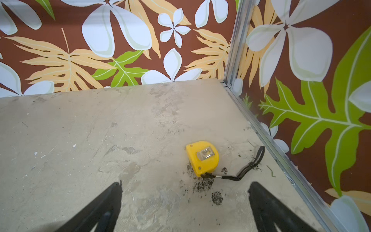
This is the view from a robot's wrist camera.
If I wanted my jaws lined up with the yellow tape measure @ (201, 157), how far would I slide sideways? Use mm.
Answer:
right 29 mm
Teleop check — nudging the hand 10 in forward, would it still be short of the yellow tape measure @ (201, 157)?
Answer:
no
